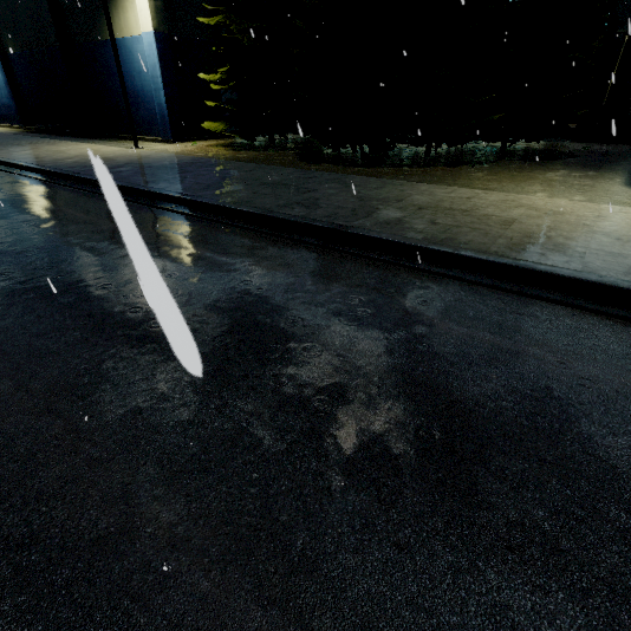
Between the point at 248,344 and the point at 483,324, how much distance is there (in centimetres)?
297

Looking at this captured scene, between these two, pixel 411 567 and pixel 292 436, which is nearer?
pixel 411 567

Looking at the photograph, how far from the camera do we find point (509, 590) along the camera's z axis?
7.12ft

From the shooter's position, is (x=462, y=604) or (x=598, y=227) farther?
(x=598, y=227)

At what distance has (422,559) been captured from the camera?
7.60ft

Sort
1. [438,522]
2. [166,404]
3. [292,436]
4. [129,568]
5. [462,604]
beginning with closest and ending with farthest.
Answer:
[462,604], [129,568], [438,522], [292,436], [166,404]

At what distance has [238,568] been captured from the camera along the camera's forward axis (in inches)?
88.8

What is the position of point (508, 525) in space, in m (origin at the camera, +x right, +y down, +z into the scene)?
(1.31, 1.43, 2.52)

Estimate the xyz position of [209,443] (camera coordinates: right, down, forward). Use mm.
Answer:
(-889, 1082, 3116)

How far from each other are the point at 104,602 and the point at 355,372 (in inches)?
106

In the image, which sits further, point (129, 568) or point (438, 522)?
point (438, 522)

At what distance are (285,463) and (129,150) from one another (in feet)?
65.4

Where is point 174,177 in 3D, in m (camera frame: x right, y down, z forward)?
(-4.52, -4.37, 12.24)

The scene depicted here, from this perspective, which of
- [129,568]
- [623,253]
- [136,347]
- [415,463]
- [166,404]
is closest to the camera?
[129,568]

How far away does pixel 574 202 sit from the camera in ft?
30.6

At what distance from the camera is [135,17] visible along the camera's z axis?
21.0 m

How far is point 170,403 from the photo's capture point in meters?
3.54

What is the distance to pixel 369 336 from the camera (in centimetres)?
459

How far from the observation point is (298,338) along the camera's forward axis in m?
4.54

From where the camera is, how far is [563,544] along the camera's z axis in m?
2.41

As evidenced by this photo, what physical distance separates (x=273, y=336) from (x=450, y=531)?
9.18 ft

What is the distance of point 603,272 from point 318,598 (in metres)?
5.92

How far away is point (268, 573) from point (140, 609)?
74cm
